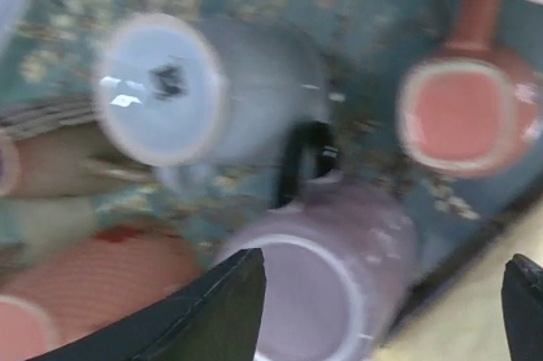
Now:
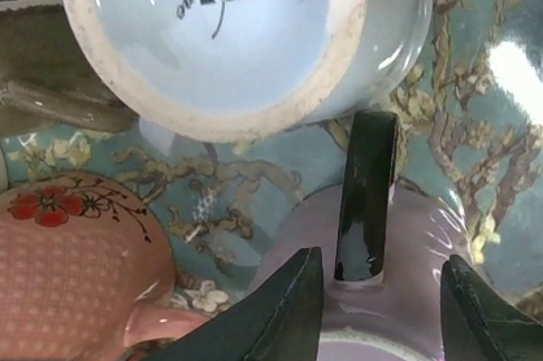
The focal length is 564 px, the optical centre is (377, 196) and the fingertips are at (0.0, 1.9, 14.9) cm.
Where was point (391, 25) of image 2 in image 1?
[278, 99]
